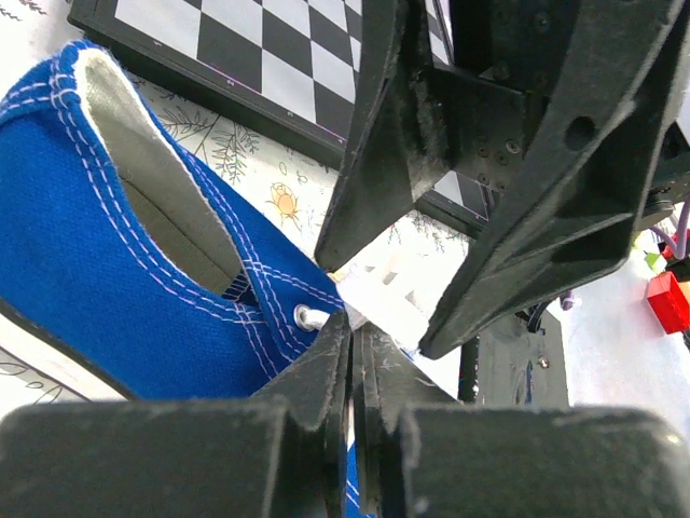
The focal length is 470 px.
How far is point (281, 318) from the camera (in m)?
0.143
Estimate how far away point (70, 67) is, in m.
0.101
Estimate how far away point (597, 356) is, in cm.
47.0
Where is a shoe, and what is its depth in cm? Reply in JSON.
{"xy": [106, 259], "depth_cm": 11.7}
